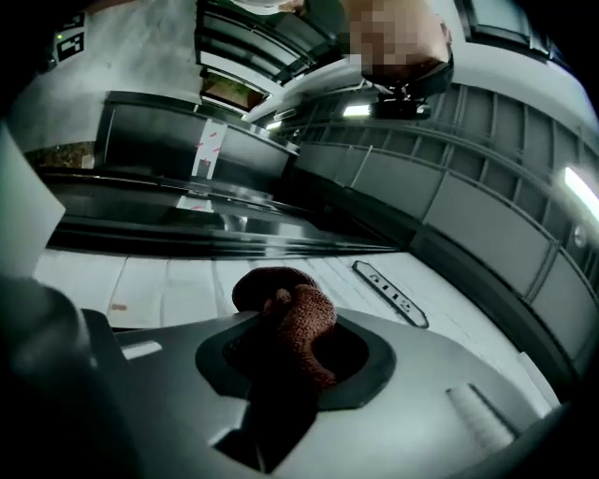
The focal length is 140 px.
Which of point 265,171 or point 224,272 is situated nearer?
point 224,272

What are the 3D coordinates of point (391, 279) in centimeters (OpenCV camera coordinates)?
(33.9, 15.4, 45.2)

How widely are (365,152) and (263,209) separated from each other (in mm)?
1646

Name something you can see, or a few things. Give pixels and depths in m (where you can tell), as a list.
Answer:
- narrow plate (388, 293): 0.328 m
- bunched cloth (299, 321)

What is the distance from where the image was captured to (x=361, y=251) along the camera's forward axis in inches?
21.38

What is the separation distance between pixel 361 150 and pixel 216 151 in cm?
195.2

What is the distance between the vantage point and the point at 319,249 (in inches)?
14.45

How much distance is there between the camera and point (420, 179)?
1222 mm

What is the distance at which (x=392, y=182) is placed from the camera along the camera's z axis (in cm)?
147.3

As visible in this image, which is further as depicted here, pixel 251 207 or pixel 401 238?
pixel 401 238

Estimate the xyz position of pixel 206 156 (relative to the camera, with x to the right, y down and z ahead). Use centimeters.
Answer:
(-111.1, -97.2, 139.5)

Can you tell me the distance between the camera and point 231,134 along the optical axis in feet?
4.630

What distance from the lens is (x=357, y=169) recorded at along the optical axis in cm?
182.2

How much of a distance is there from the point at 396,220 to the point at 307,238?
1.748 meters

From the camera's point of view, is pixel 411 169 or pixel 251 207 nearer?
pixel 251 207

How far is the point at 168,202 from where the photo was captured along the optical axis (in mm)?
643

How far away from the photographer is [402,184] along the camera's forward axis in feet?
4.527

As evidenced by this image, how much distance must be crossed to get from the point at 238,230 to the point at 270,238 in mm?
61
